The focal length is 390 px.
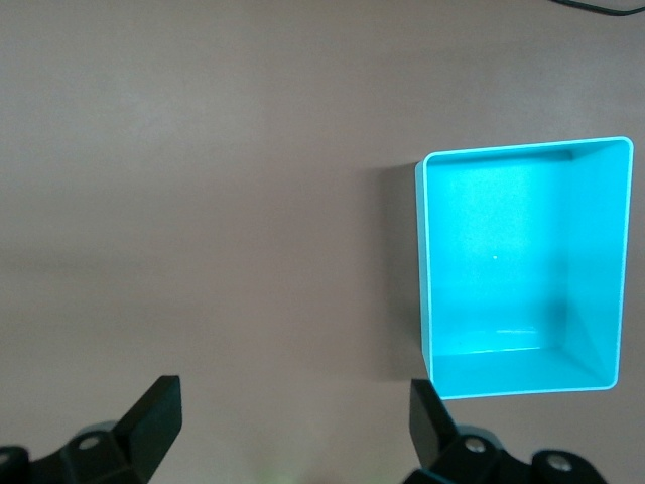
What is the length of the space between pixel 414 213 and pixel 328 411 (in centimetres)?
32.8

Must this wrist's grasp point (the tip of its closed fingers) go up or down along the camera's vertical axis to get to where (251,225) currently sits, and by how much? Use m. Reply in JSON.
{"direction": "up", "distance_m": 0.085}

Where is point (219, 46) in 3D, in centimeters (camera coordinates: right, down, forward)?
(-13.3, -24.6, 48.5)

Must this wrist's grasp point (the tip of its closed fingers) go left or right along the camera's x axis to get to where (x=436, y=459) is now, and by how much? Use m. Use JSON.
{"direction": "right", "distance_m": 0.041}

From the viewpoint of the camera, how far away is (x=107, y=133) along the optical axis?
51.5cm

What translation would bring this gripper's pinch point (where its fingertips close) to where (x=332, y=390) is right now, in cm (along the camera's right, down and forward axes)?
(2.1, 16.2, 42.3)

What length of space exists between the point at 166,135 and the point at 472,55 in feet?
1.321

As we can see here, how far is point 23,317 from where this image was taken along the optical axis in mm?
579

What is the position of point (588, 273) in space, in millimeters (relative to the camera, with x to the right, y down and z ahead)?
(339, 39, 499)

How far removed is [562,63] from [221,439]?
717mm

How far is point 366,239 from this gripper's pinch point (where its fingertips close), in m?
0.382

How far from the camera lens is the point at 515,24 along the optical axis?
0.471m

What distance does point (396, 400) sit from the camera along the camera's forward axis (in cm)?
58.6

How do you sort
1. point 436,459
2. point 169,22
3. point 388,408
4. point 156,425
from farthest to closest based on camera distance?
point 388,408 → point 169,22 → point 156,425 → point 436,459

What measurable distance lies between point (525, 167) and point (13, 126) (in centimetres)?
68.2

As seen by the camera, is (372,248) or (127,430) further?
(372,248)

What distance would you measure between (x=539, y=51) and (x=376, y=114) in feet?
0.700

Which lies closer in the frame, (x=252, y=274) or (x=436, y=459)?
(x=436, y=459)

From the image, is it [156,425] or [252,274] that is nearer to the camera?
[156,425]

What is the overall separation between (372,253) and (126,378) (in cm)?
42.3

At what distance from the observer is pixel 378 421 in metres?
0.596

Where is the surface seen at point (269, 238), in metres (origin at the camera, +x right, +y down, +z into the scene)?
(-0.076, -0.007, 0.538)

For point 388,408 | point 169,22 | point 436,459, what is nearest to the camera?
point 436,459

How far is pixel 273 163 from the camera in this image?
20.23 inches

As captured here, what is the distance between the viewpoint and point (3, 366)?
59.7 cm

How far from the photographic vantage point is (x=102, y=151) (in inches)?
20.48

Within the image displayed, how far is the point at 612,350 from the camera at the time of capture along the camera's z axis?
1.516 feet
